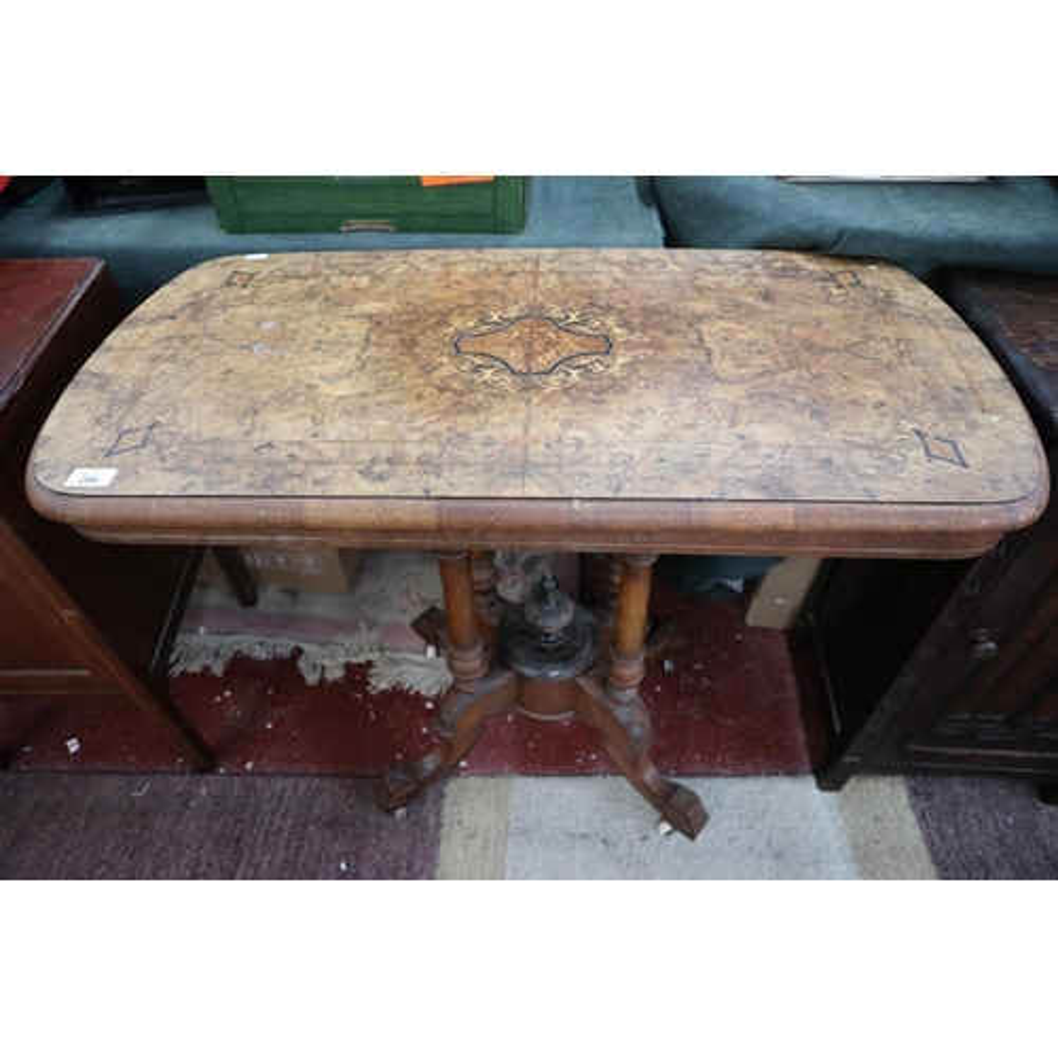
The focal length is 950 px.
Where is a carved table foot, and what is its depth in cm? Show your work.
Position in the image: (635, 754)
Endpoints: (580, 678), (697, 834)
Size in the image = √((697 − 580)² + (834 − 678)²) = 195 px
Actual size ≈ 24.4 cm
Depth = focal length × actual size / size in the image = 950 × 24.4 / 195 = 118.9 cm
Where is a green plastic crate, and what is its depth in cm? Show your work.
Position in the image: (365, 202)
Endpoints: (212, 197), (521, 206)
Size in the image = √((521 − 212)² + (206 − 197)²) = 309 px
Actual size ≈ 36.7 cm
Depth = focal length × actual size / size in the image = 950 × 36.7 / 309 = 112.8 cm
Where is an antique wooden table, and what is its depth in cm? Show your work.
Position in the image: (544, 436)
Endpoints: (45, 436), (1035, 445)
Size in the image = √((1035 − 45)² + (445 − 436)²) = 990 px
Actual size ≈ 92.8 cm
Depth = focal length × actual size / size in the image = 950 × 92.8 / 990 = 89.1 cm
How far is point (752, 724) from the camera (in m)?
1.34
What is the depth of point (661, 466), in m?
0.83
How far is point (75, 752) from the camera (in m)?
1.33
